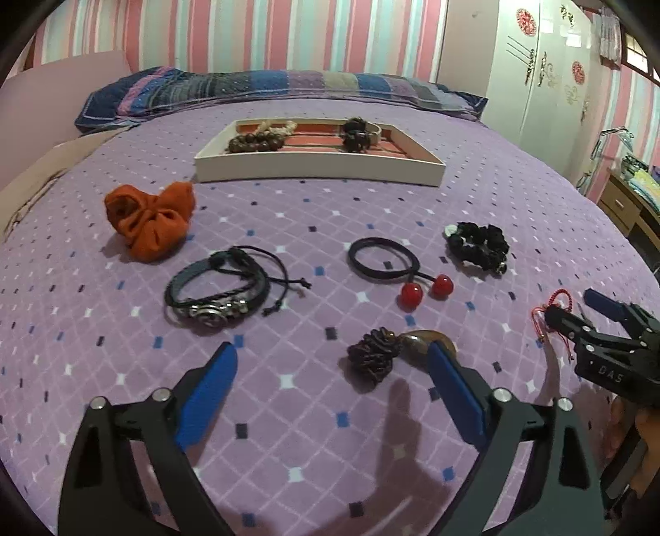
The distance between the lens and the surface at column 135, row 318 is 13.4 cm.
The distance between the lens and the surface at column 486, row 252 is 19.1 cm.
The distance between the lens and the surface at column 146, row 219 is 16.4 cm.
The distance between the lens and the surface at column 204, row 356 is 12.6 cm.
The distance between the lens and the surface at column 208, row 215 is 22.3 cm.
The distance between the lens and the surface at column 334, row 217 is 23.6 cm.
